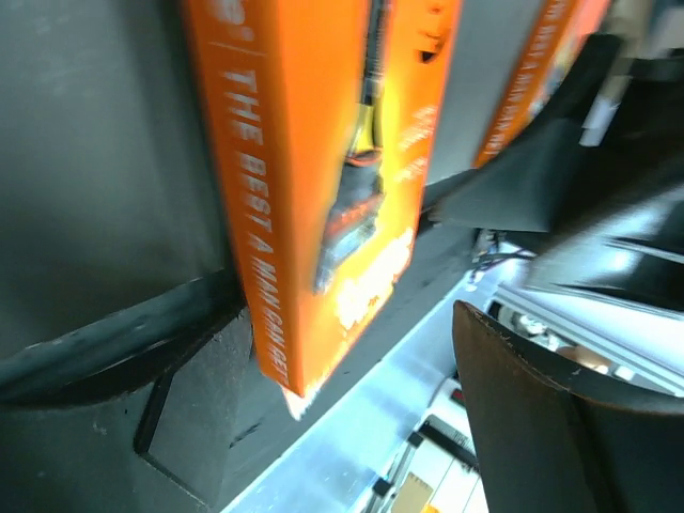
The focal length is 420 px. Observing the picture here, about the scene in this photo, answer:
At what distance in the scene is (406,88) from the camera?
0.137 meters

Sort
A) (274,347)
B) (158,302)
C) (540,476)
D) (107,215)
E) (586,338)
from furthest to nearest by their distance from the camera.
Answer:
1. (586,338)
2. (274,347)
3. (158,302)
4. (107,215)
5. (540,476)

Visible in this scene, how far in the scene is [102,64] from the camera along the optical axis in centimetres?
8.3

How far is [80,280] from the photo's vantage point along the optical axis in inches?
3.95

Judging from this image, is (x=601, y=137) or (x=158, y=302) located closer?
(x=158, y=302)

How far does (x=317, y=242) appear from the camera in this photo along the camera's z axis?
12.8cm

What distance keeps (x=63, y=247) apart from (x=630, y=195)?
0.177 meters

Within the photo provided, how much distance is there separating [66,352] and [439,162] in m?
0.228

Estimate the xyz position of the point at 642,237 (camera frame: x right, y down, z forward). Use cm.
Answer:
(10.9, -0.7, 15.3)

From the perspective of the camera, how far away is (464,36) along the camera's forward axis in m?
0.214

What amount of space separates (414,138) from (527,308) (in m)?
0.974

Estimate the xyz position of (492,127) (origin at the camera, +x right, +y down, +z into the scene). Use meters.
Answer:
(0.112, -0.101, 0.323)

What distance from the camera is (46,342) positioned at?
10.0 cm

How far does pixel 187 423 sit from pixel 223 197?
0.215 feet

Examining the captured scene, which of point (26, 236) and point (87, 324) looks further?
point (87, 324)

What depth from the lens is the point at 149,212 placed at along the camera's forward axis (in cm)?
10.7

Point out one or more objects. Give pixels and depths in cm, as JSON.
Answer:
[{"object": "razor box", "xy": [322, 182], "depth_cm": 11.6}]

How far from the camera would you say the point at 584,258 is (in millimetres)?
149
